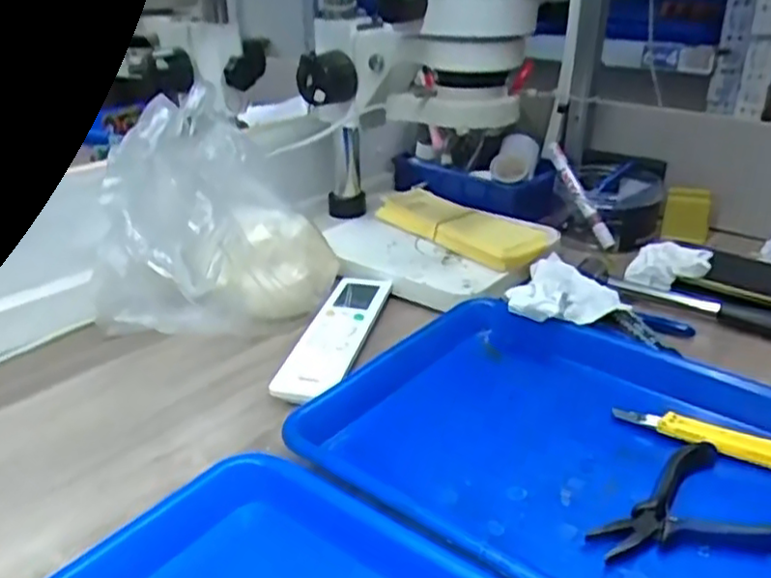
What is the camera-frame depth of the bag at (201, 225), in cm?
57.0
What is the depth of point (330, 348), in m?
0.572
